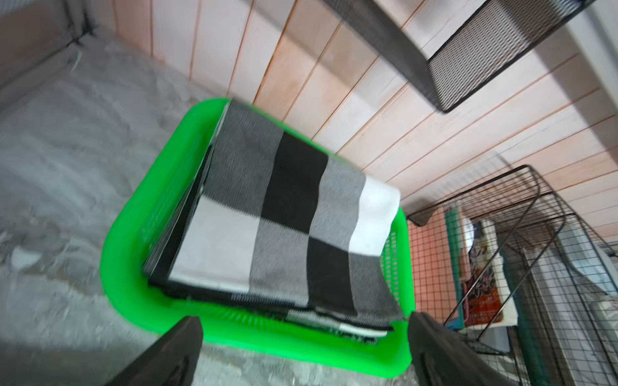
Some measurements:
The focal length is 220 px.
the camera and the spot at (410,146) less than 83 centimetres apart? (Y/N)
Answer:
Y
I'd like to know which is nearer the camera: the spot at (323,229) or the spot at (401,128).
Answer:
the spot at (323,229)
Give the depth of the spot at (522,15) relative to the camera. (Unit: centimetres) Round it.
Answer:
about 19 centimetres
Which is nearer in depth, the spot at (141,81) or the spot at (330,278)?
Answer:
the spot at (330,278)
In this picture, how far from the camera is the spot at (539,345) in centimetres? Round it.
Answer:
about 40 centimetres
What is the true 3D distance from the spot at (141,81) to the spot at (323,229) in centimetres? Round it.
Answer:
about 36 centimetres
